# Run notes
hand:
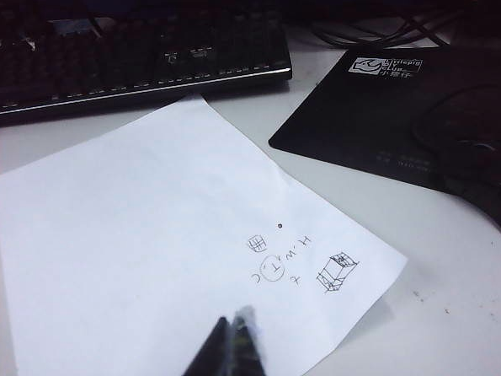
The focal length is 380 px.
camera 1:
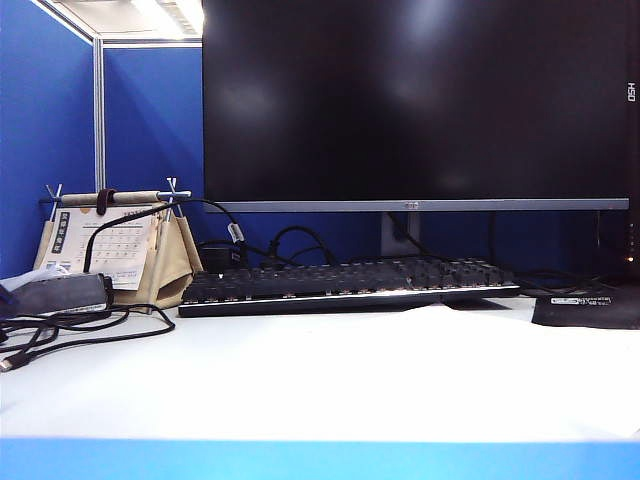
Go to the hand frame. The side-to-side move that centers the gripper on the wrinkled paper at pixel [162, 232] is 7cm to the left.
